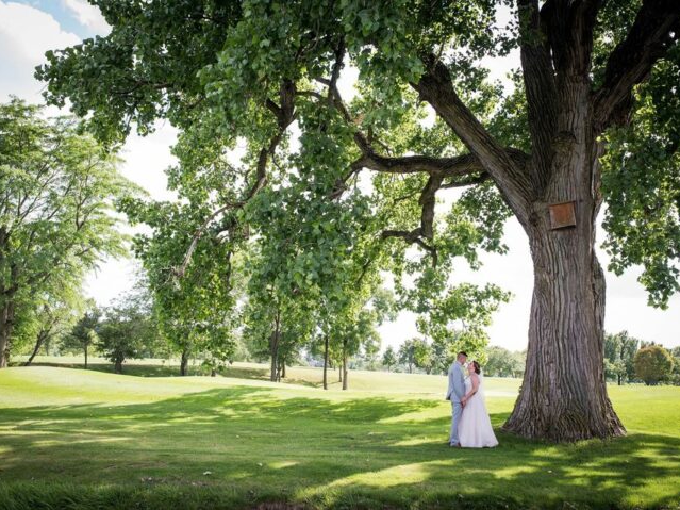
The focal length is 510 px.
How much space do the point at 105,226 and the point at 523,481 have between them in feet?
123

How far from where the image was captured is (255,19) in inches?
334

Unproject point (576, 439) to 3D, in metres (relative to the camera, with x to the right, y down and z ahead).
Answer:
(5.25, 4.09, 11.56)

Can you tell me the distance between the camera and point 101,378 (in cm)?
3326

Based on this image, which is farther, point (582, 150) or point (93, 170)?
point (93, 170)

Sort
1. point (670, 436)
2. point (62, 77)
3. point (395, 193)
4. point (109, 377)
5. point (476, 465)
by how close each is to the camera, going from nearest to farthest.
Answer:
point (476, 465) < point (62, 77) < point (670, 436) < point (395, 193) < point (109, 377)

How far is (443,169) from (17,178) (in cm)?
3110

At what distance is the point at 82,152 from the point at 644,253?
37.0 m

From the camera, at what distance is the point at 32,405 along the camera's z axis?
2485 cm

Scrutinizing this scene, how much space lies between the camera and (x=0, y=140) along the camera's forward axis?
37467 mm

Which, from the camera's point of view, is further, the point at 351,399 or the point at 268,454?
the point at 351,399

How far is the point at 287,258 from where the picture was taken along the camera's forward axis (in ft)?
29.1

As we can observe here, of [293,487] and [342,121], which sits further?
[342,121]

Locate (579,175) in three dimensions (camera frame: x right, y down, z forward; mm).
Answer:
(5891, -1966, 12802)

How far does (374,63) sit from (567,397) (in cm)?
867

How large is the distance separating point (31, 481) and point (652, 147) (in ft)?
42.4

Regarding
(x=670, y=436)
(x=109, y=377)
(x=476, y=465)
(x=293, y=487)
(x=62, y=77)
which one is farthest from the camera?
(x=109, y=377)

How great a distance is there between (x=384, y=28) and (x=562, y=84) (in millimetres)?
7348

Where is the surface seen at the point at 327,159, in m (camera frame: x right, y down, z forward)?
(-0.26, -1.92, 10.28)

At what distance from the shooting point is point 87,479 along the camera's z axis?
748 centimetres

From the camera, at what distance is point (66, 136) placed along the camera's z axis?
3845cm

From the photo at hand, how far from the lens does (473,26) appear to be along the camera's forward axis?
49.4 ft

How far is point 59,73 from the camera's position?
12.0 meters
